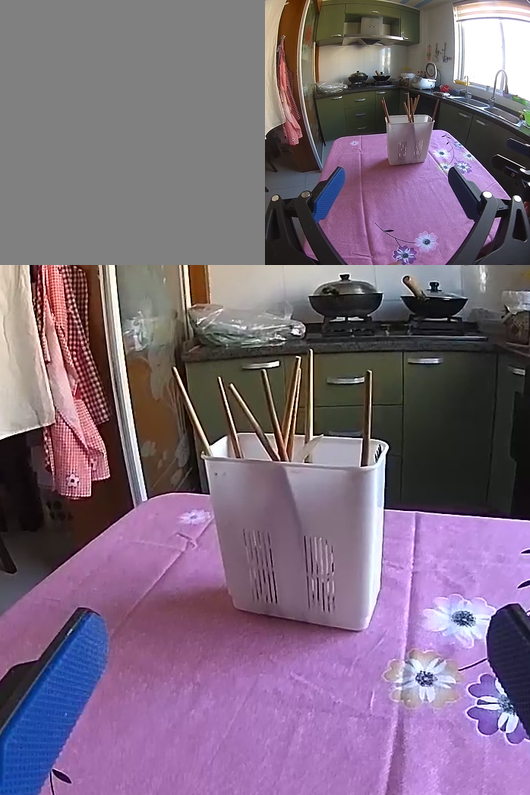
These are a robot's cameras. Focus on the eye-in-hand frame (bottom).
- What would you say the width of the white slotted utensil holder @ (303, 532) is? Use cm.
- 13.8 centimetres
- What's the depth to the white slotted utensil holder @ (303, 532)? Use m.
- 0.365 metres
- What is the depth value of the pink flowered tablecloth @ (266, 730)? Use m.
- 0.302 metres
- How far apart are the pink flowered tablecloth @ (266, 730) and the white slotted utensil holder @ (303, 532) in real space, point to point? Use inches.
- 6.1 inches
